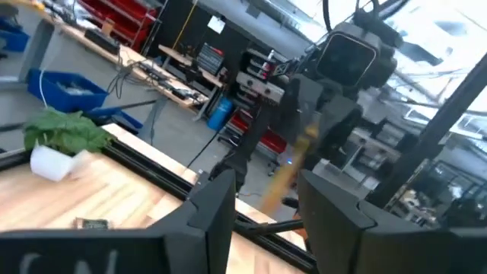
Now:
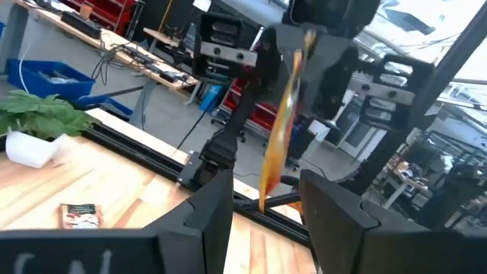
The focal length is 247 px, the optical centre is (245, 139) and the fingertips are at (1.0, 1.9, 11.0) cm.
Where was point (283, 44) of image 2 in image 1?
[304, 96]
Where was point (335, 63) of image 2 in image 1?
[342, 120]
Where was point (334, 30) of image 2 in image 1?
[348, 87]
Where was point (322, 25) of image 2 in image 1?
[338, 83]
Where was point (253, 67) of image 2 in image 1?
[277, 103]
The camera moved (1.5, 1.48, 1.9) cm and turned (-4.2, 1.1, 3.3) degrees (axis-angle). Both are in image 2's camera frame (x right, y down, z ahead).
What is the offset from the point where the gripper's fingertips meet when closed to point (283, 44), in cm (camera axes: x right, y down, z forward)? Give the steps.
Same point in image 1: (304, 96)
Lens distortion: small
With the camera's turn undone = (304, 96) rotated by (4.2, -1.1, -3.3) degrees = (297, 74)
Shift in y = 74 - 44 = 30 px
Pixels from centre = 74 - 139 = -65 px
Depth = (focal length · move down - pixels from centre · move ahead) / shift = (247 · 1.48 - (-65) · 1.9) / 30 = (365.56 - (-123.5)) / 30 = 489.06 / 30 = 16.3 cm
Right of the camera = (x - centre x) · depth / focal length = (283 - 245) · 16.3 / 247 = 2.5 cm
Down from the camera = (y - centre y) · depth / focal length = (44 - 139) · 16.3 / 247 = -6.3 cm
From the fingertips = (right, down, depth) - fingertips = (2.5, -6.3, 16.3) - (1.0, 1.9, 11.0) = (1.5, -8.2, 5.3) cm
Would the fingertips close on that exact spot? no
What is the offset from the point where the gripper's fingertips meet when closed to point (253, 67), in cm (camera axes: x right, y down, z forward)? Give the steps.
Same point in image 1: (277, 103)
Lens distortion: small
With the camera's turn undone = (277, 103) rotated by (4.2, -1.1, -3.3) degrees = (270, 83)
Shift in x = 270 - 253 = 17 px
Pixels from centre = 270 - 245 = 25 px
Depth = (focal length · move right - pixels from centre · move ahead) / shift = (247 · 1.5 - 25 · 1.9) / 17 = (370.5 - 47.5) / 17 = 323 / 17 = 19.0 cm
Right of the camera = (x - centre x) · depth / focal length = (253 - 245) · 19.0 / 247 = 0.6 cm
Down from the camera = (y - centre y) · depth / focal length = (67 - 139) · 19.0 / 247 = -5.5 cm
From the fingertips = (right, down, depth) - fingertips = (0.6, -5.5, 19.0) - (1.0, 1.9, 11.0) = (-0.4, -7.4, 8.0) cm
Would the fingertips close on that exact spot? no
